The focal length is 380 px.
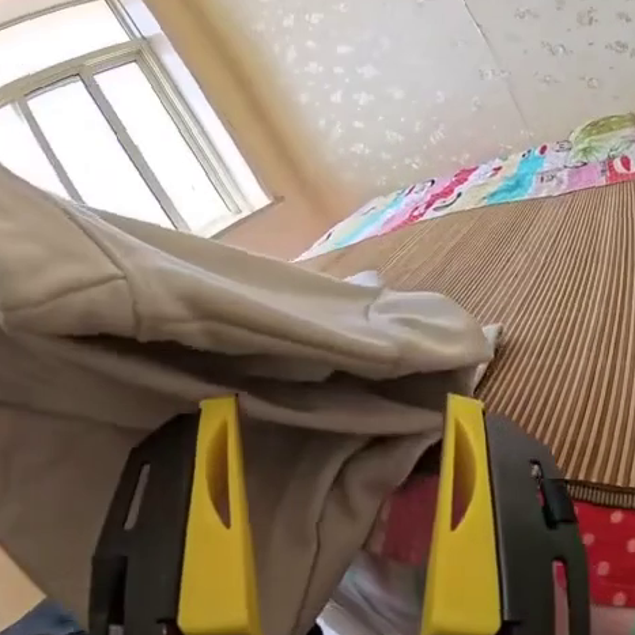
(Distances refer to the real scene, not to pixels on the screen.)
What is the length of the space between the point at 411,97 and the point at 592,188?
3.886 ft

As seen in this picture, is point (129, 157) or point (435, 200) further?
point (129, 157)

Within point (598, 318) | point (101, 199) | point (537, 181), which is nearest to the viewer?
point (598, 318)

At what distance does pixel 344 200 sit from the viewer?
2254 mm

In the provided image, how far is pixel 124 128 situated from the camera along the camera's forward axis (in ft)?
6.357

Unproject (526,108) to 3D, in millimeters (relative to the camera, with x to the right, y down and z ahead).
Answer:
(833, -914, 1348)

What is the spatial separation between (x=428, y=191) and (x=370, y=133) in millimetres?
576

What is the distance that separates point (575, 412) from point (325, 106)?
2119mm

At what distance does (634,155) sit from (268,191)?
183.0cm

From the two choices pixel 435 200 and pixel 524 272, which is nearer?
pixel 524 272

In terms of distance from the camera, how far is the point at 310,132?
2.129m

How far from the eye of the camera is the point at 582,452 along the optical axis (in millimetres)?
218

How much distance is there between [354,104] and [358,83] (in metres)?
0.113

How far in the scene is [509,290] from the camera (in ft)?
1.628

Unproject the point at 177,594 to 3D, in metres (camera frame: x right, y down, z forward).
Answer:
(-0.027, 0.049, 0.055)

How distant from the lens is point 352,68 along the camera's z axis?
1744 mm

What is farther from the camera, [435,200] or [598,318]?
[435,200]

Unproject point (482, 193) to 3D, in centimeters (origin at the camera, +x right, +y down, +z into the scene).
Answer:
(49.6, -40.1, 110.4)

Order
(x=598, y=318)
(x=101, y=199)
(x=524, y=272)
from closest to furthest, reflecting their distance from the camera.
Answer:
(x=598, y=318) → (x=524, y=272) → (x=101, y=199)

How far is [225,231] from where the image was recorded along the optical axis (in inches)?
80.04

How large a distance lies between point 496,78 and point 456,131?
31.9 cm

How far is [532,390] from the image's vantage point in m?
0.306

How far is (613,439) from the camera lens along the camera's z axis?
0.212 meters
